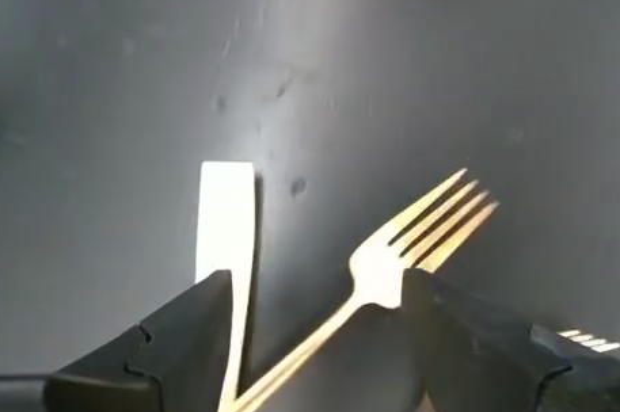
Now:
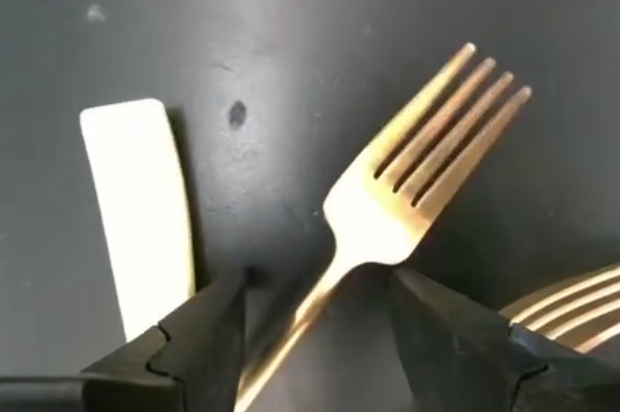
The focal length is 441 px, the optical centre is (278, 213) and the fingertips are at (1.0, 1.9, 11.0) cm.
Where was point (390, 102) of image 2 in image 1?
[406, 195]
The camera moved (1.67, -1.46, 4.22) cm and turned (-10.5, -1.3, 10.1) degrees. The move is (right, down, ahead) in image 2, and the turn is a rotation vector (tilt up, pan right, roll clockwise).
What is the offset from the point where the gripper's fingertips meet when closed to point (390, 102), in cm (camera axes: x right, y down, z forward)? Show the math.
Match in image 1: (406, 195)
Lens distortion: small
Without the rotation = (406, 195) rotated by (10.5, 1.3, -10.1) degrees = (408, 88)
Shift in x = 408 - 390 = 18 px
Pixels from centre = 408 - 278 = 130 px
Depth = (focal length * move right - pixels from centre * move ahead) / shift = (441 * 1.67 - 130 * 4.22) / 18 = (736.47 - 548.6) / 18 = 187.87 / 18 = 10.4 cm
Right of the camera = (x - centre x) * depth / focal length = (390 - 278) * 10.4 / 441 = 2.6 cm
Down from the camera = (y - centre y) * depth / focal length = (102 - 213) * 10.4 / 441 = -2.6 cm
Offset = (right, down, depth) - fingertips = (2.6, -2.6, 10.4) - (1.0, 1.9, 11.0) = (1.6, -4.5, -0.6) cm
Between the fingers? no
